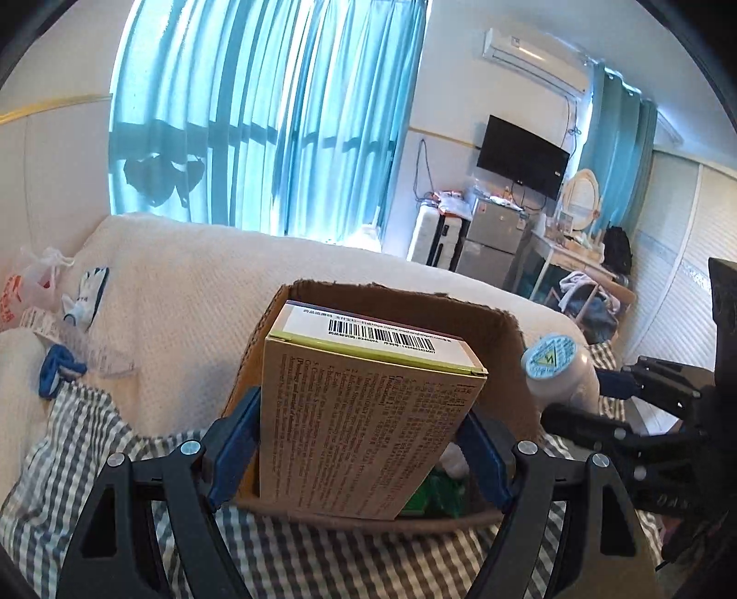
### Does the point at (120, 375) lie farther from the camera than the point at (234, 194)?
no

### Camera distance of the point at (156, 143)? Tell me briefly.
0.71 metres from the camera.

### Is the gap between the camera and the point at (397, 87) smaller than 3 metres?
yes

